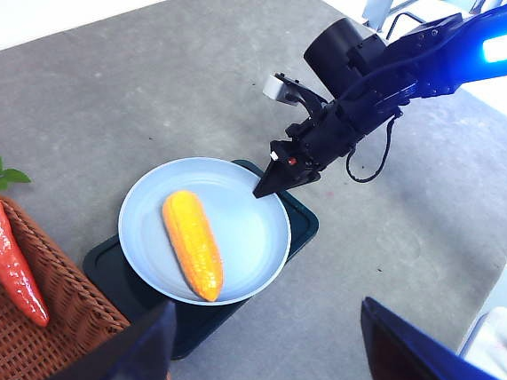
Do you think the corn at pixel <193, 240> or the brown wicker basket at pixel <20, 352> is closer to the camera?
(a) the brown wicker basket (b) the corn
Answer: (a)
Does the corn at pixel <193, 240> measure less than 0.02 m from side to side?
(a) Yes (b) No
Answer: (b)
